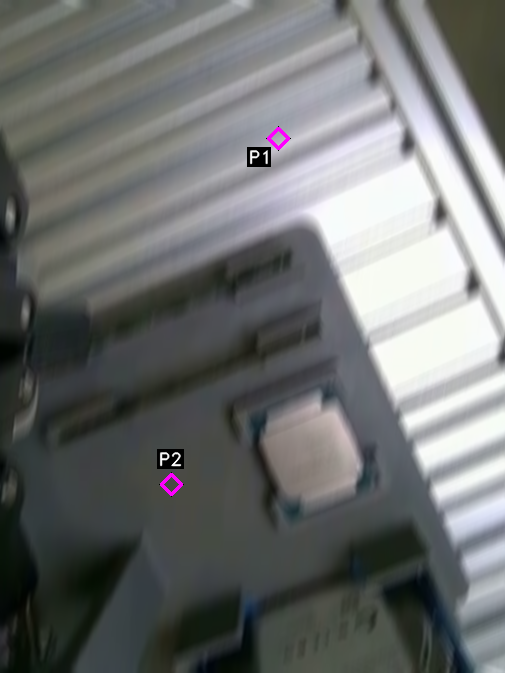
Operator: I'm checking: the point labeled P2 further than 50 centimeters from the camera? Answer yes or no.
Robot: no
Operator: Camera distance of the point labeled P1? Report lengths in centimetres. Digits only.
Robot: 30.5
